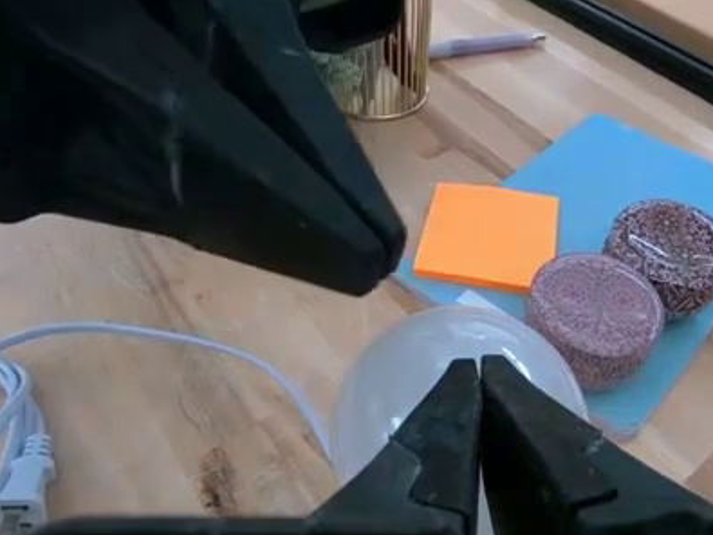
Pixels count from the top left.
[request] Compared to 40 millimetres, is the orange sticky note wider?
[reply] yes
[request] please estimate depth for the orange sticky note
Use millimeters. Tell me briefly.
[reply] Around 334 millimetres.
